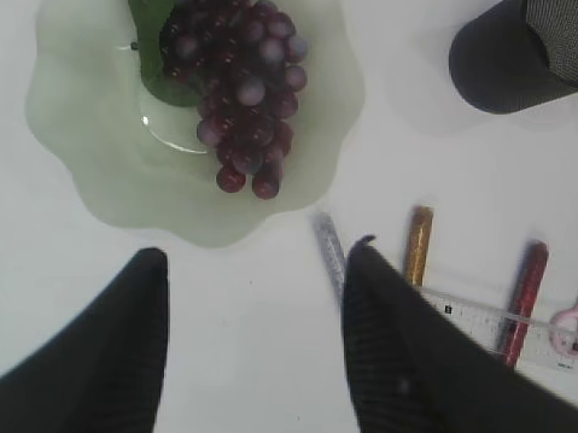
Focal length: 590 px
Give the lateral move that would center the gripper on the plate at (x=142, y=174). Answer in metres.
0.075 metres to the left
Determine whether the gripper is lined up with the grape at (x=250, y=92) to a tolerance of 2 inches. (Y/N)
Y
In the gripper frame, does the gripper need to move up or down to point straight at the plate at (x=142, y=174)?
down
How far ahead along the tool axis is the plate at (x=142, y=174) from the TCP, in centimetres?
approximately 27.0 centimetres
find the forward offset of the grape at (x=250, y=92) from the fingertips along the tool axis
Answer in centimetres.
approximately 23.9 centimetres
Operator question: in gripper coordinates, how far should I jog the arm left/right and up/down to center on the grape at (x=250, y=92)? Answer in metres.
0.001 metres to the left and 0.031 metres down
